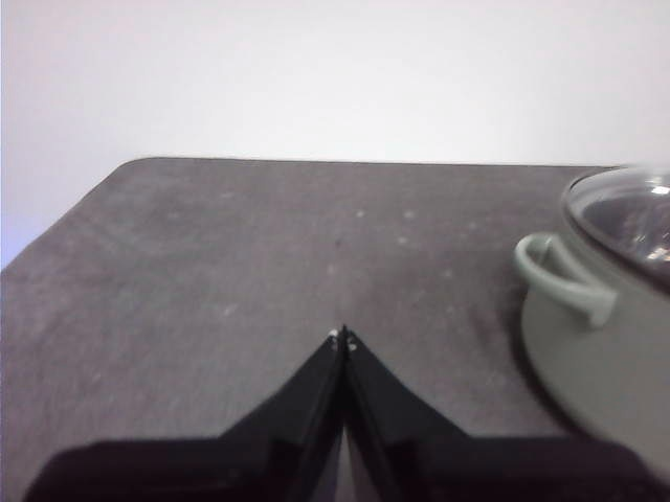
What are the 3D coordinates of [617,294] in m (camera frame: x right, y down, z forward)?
(0.151, 0.024, 0.264)

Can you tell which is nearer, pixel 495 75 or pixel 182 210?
pixel 182 210

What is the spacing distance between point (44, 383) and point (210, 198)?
336 millimetres

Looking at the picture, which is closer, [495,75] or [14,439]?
[14,439]

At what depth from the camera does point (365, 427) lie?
0.088 m

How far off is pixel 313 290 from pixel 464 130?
428 mm

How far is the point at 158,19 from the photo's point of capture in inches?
26.34

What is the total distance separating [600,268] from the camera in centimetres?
27.4

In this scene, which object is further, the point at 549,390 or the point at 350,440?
the point at 549,390

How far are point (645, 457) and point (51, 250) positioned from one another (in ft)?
1.841

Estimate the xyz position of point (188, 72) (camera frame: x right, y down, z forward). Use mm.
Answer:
(-227, -265, 706)

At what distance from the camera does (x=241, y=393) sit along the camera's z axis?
354 mm

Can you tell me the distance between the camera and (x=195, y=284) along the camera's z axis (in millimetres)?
469

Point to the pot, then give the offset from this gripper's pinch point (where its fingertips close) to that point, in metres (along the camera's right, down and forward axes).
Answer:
(602, 357), offset (0.151, 0.035, 0.145)

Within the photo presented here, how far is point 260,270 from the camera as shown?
1.621 ft

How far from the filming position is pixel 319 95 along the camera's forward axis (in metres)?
0.723

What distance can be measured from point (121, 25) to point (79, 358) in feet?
1.670

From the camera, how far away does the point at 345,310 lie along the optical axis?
0.441 metres
